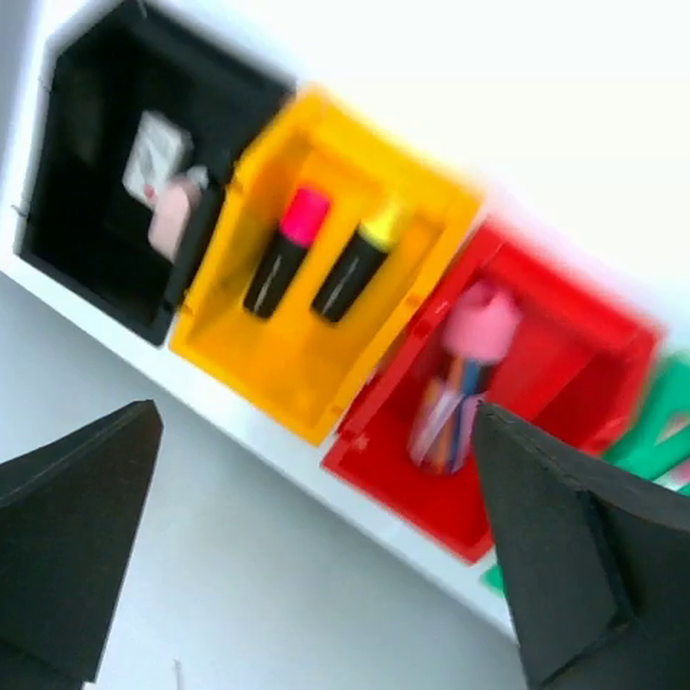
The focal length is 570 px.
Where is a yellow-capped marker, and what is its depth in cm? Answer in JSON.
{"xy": [358, 259], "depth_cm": 36.5}
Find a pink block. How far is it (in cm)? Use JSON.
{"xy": [170, 216], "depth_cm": 36.9}
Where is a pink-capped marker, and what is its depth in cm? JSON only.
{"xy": [285, 252], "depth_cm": 38.0}
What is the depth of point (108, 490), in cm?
11.9
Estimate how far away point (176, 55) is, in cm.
31.9
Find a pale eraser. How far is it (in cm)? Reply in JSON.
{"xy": [155, 157], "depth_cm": 38.0}
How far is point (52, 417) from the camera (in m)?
0.50
